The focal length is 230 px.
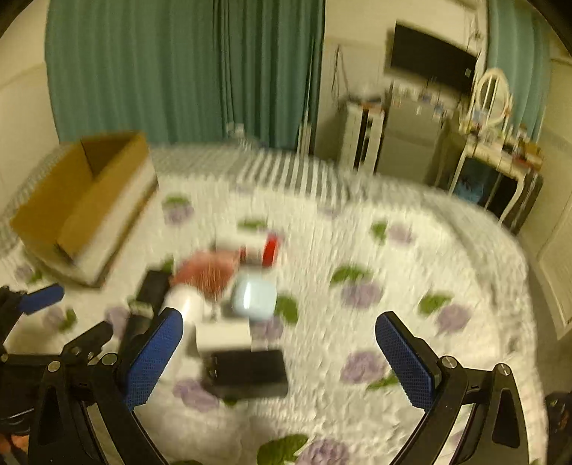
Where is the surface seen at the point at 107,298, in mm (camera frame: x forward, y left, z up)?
(234, 241, -86)

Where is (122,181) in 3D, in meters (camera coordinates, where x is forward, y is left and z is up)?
(0.254, 0.222, 0.072)

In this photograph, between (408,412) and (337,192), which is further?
(337,192)

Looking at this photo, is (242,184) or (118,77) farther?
(118,77)

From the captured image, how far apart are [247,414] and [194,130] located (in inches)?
77.06

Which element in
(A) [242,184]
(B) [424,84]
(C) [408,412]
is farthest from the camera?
(B) [424,84]

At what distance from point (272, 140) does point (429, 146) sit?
1.421m

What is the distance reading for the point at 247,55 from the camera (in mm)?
1617

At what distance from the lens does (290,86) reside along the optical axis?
5.851 ft

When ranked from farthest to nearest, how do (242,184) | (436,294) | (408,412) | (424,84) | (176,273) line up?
(424,84) > (242,184) > (176,273) > (436,294) > (408,412)

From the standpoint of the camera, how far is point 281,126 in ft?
6.685

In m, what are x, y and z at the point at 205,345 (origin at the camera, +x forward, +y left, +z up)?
(0.180, 0.072, -0.100)

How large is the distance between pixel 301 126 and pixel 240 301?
202.9 centimetres

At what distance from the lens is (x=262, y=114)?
1983 millimetres

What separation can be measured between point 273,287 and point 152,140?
4.860 feet

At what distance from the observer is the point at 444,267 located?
0.263 m

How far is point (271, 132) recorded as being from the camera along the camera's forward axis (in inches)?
82.16

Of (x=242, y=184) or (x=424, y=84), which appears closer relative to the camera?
(x=242, y=184)

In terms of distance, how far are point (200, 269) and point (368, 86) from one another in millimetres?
1698

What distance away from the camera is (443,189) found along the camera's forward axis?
1.749 m

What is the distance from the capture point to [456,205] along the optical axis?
1.257ft

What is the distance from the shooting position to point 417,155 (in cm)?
144.9

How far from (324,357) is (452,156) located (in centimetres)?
207.0
